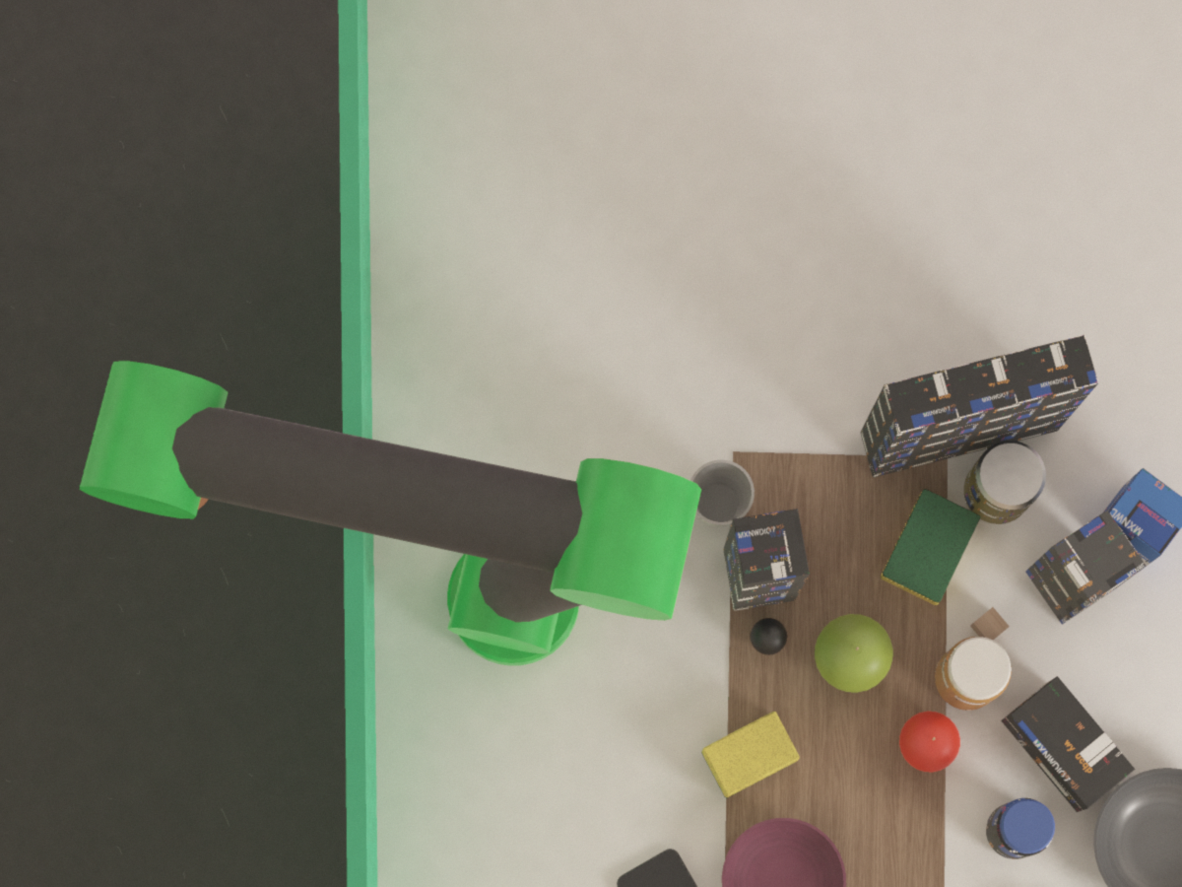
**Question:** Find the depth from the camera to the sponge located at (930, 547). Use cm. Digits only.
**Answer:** 319

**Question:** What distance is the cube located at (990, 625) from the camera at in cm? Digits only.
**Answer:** 318

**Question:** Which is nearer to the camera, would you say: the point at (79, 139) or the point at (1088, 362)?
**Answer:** point at (1088, 362)

